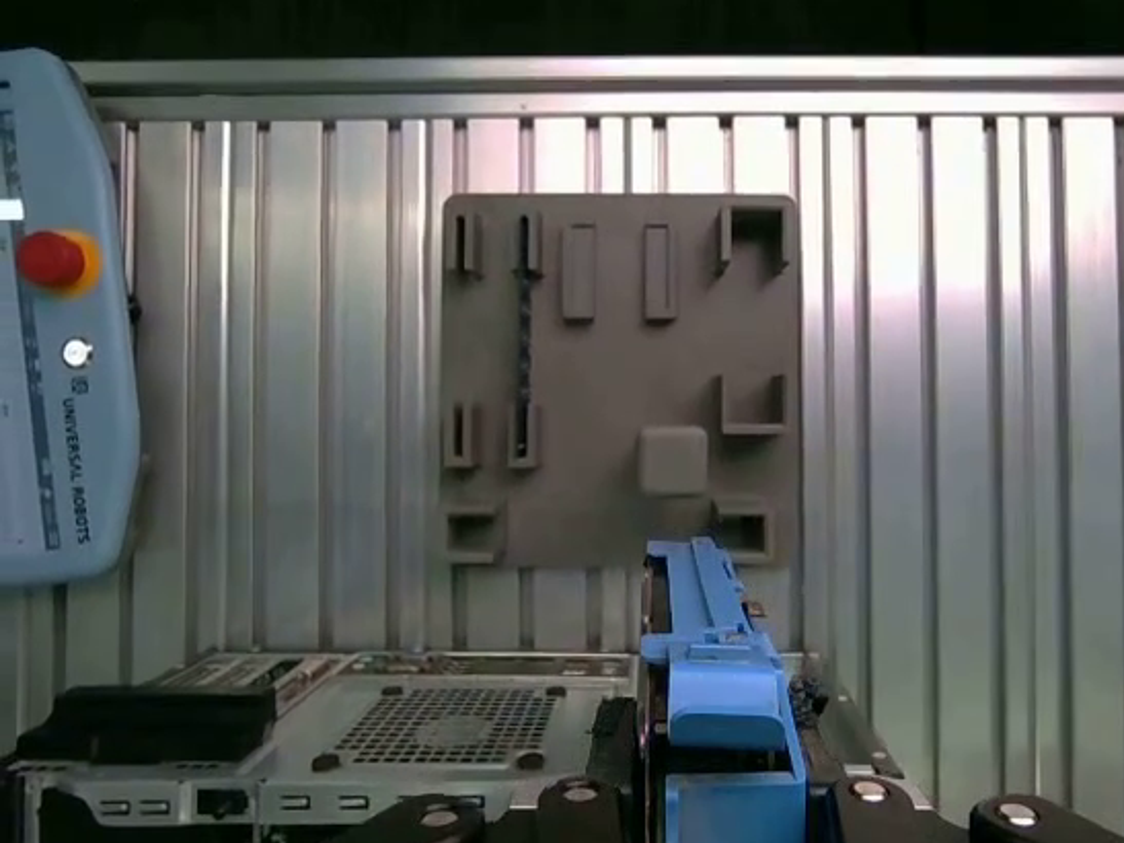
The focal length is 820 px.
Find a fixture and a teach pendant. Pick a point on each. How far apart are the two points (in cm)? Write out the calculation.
Fixture: pixel (617, 387), depth: about 47.0 cm
Teach pendant: pixel (64, 325), depth: about 43.9 cm
Difference in the image plane: about 30.2 cm
Depth difference = 47.0 - 43.9 = 3.1 cm
Distance = sqrt(difference in the image plane^2 + depth difference^2) = sqrt(30.2^2 + 3.1^2) = 30.4 cm
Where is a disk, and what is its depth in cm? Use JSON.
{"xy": [709, 665], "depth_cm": 13.2}
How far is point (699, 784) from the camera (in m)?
0.12
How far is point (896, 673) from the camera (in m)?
0.48
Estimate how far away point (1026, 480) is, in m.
0.48
